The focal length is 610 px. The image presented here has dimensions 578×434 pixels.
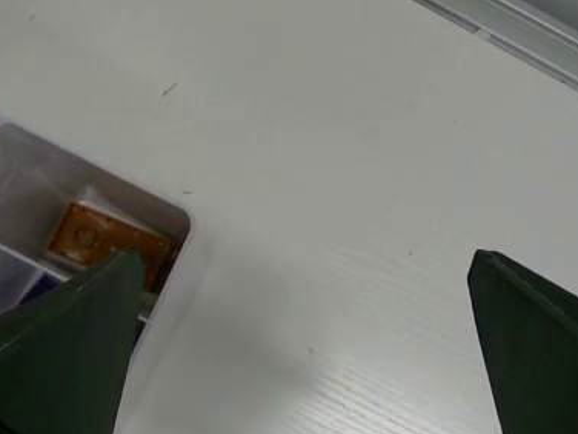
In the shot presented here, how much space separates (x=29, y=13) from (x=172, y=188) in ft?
0.515

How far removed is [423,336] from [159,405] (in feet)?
0.542

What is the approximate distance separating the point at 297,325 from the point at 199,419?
0.079m

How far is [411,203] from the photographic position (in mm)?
399

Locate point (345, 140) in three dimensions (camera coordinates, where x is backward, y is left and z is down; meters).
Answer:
(-0.404, -0.038, -0.051)

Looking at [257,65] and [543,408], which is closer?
[543,408]

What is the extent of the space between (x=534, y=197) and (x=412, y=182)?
86 millimetres

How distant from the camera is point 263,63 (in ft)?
1.348

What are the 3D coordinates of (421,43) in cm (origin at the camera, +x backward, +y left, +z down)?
(-42.3, -9.5, -12.4)

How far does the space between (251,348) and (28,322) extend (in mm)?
282

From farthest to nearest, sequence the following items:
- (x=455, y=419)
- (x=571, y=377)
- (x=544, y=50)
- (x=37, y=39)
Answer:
(x=544, y=50), (x=37, y=39), (x=455, y=419), (x=571, y=377)

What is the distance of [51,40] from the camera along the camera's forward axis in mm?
403

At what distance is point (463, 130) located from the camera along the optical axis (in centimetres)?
41.2

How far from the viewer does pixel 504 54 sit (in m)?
0.427

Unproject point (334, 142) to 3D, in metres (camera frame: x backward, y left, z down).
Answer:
(-0.403, -0.031, -0.050)

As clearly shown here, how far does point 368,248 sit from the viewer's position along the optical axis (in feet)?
1.283

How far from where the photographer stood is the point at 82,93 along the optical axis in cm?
39.7

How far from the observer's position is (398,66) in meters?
0.418

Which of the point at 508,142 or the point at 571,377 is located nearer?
the point at 571,377

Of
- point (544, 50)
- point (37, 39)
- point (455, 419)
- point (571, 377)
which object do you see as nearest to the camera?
point (571, 377)

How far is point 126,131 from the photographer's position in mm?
394

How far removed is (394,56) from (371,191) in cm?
10.1

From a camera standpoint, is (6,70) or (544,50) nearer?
(6,70)
